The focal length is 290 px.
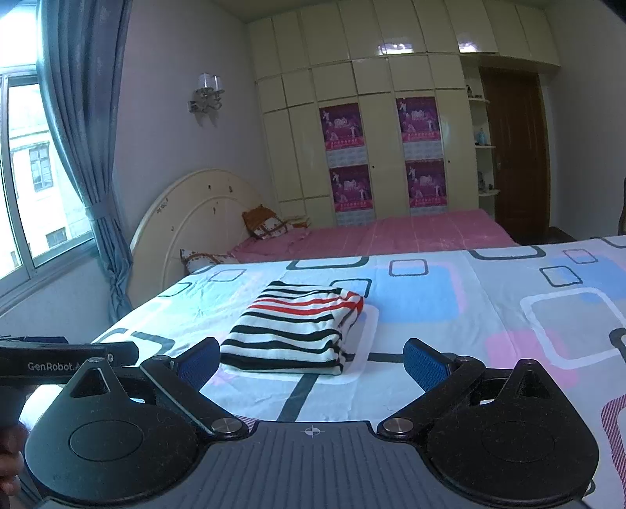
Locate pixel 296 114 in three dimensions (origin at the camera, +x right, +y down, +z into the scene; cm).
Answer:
(-16.3, -149.1, 254.2)

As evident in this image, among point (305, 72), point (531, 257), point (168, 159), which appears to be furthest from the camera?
point (305, 72)

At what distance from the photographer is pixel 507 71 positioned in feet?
7.074

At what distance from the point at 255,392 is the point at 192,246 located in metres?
1.371

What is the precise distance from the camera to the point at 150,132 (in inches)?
51.26

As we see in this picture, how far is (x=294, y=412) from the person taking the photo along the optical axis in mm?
365

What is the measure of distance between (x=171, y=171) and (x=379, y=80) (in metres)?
1.994

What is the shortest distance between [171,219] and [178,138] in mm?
545

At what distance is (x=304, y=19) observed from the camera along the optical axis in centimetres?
210.2

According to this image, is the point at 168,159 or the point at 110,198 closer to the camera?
the point at 110,198

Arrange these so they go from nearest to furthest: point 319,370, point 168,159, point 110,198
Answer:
point 319,370 → point 110,198 → point 168,159

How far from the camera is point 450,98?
7.100 ft

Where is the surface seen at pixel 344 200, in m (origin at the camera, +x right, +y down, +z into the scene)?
(0.295, -0.675, 2.792)

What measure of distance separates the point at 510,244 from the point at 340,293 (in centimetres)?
124.9

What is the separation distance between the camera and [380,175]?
2.619 meters

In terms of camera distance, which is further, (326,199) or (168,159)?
(326,199)

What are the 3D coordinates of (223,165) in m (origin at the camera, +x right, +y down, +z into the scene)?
(-0.666, -0.780, 2.014)

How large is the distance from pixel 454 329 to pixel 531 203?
3337 millimetres

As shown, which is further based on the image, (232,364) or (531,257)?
(531,257)

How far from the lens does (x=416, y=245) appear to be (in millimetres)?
1552

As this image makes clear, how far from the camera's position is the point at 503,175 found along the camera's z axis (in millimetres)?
2667

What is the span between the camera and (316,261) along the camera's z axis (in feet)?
3.061

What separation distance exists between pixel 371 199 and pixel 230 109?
5.029 ft
